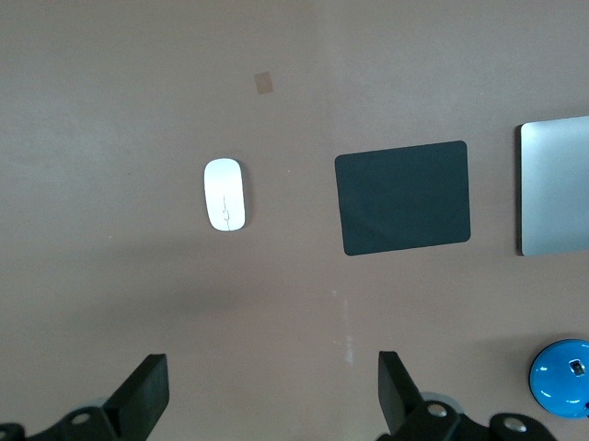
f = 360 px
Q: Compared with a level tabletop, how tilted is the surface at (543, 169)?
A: 0 deg
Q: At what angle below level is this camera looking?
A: 80 deg
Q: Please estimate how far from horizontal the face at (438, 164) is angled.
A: 0 deg
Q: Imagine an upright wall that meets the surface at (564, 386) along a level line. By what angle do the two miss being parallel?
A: 86 deg
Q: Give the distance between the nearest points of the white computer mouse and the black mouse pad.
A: 0.145 m
